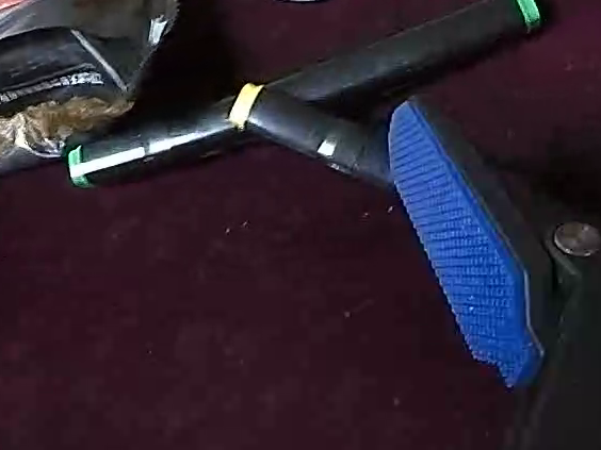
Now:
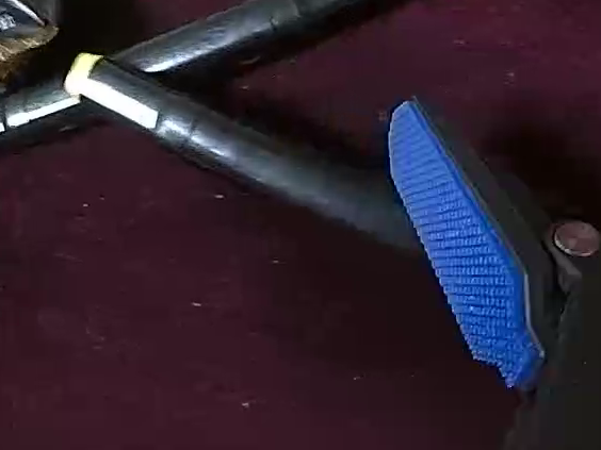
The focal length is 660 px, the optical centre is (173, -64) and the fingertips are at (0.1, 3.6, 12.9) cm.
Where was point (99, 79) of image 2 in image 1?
[264, 106]
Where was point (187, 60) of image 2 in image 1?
[341, 89]
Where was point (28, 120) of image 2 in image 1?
[171, 146]
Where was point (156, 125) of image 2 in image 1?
[327, 149]
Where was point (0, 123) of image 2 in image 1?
[141, 150]
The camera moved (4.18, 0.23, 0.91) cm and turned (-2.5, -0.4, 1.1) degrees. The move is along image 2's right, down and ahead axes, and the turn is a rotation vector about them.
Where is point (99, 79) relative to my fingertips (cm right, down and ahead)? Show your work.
Match in image 1: (264, 106)
Lens distortion: small
Without the rotation = (264, 106) rotated by (2.5, 0.4, -1.1) degrees = (271, 74)
Disparity in x = 271 - 99 = 172 px
Pixels from centre = 271 - 173 = 98 px
Depth = (focal length · move right - pixels from centre · move ahead) / disparity = (660 · 4.18 - 98 · 0.91) / 172 = (2758.8 - 89.18) / 172 = 2669.62 / 172 = 15.5 cm
Right of the camera = (x - centre x) · depth / focal length = (99 - 173) · 15.5 / 660 = -1.7 cm
Down from the camera = (y - centre y) · depth / focal length = (79 - (-64)) · 15.5 / 660 = 3.4 cm
From the fingertips = (right, down, depth) - fingertips = (-1.7, 3.4, 15.5) - (0.1, 3.6, 12.9) = (-1.8, -0.2, 2.6) cm
Would the fingertips close on that exact spot? no
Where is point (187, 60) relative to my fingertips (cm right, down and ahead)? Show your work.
Match in image 1: (341, 89)
Lens distortion: small
Without the rotation = (341, 89) rotated by (2.5, 0.4, -1.1) degrees = (347, 56)
Disparity in x = 347 - 187 = 160 px
Pixels from centre = 347 - 173 = 174 px
Depth = (focal length · move right - pixels from centre · move ahead) / disparity = (660 · 4.18 - 174 · 0.91) / 160 = (2758.8 - 158.34) / 160 = 2600.46 / 160 = 16.3 cm
Right of the camera = (x - centre x) · depth / focal length = (187 - 173) · 16.3 / 660 = 0.3 cm
Down from the camera = (y - centre y) · depth / focal length = (60 - (-64)) · 16.3 / 660 = 3.1 cm
From the fingertips = (right, down, depth) - fingertips = (0.3, 3.1, 16.3) - (0.1, 3.6, 12.9) = (0.2, -0.5, 3.4) cm
Would the fingertips close on that exact spot? no
